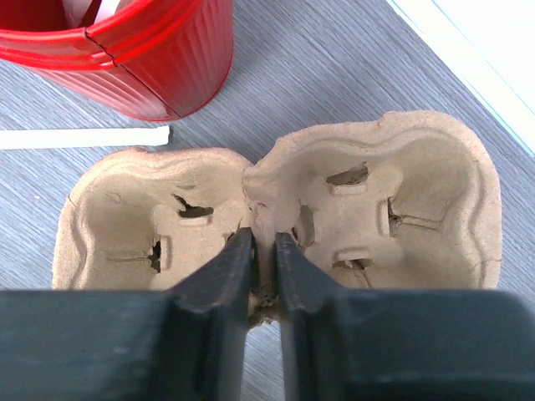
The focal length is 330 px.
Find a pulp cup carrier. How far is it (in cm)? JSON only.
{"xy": [401, 192], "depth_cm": 16.8}
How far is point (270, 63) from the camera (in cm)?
23.0
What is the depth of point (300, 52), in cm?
23.1
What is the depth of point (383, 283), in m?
0.17
